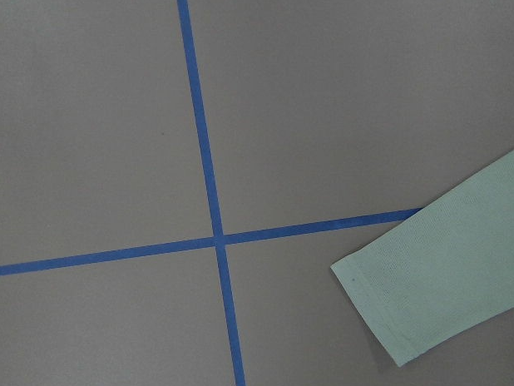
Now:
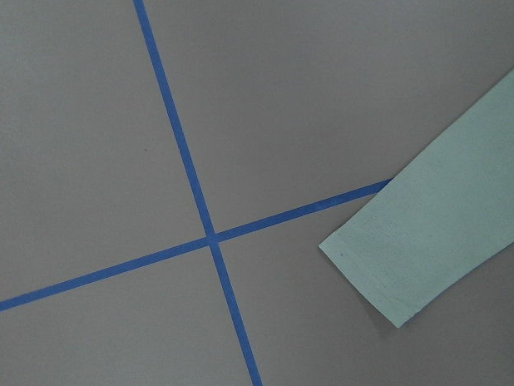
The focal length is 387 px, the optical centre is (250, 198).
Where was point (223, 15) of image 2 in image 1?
out of view
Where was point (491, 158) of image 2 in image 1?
out of view
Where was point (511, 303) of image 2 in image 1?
out of view
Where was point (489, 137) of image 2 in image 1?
out of view
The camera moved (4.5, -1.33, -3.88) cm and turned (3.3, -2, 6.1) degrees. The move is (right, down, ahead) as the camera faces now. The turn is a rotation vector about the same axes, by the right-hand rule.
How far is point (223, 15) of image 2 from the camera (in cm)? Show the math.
In image 1: out of view, so can't triangulate
Depth: about 41.5 cm
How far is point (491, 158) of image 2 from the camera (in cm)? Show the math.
In image 1: out of view, so can't triangulate
Depth: about 41.2 cm
